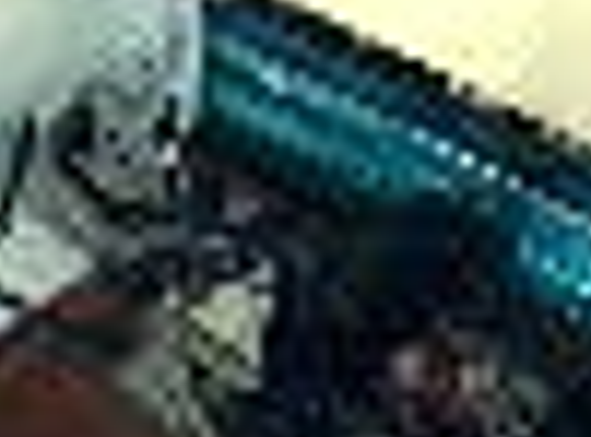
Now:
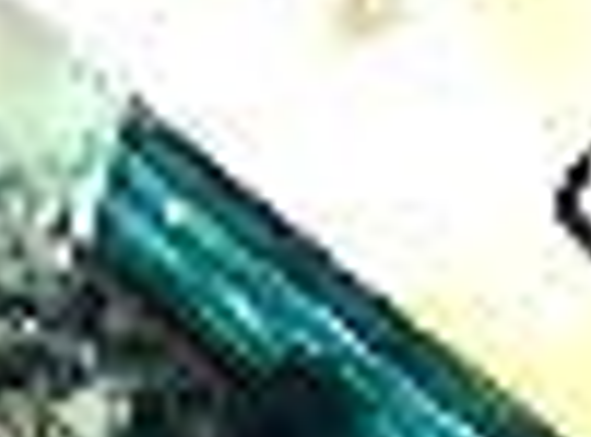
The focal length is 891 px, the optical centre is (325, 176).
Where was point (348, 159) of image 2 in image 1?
out of view
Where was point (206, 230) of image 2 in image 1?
[311, 91]
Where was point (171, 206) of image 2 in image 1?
[271, 75]
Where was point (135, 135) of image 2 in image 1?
[217, 8]
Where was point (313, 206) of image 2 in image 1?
[405, 30]
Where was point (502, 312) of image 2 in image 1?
out of view
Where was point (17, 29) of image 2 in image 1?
out of view
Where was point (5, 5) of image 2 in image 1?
out of view
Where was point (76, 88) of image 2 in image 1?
out of view
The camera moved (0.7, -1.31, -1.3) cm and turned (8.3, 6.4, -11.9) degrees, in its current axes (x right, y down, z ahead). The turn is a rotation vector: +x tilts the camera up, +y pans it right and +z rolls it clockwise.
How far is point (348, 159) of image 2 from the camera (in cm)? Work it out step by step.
Match in image 1: out of view, so can't triangulate
Depth: about 31.6 cm
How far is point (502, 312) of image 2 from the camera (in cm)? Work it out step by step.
Match in image 1: out of view, so can't triangulate
Depth: about 29.3 cm
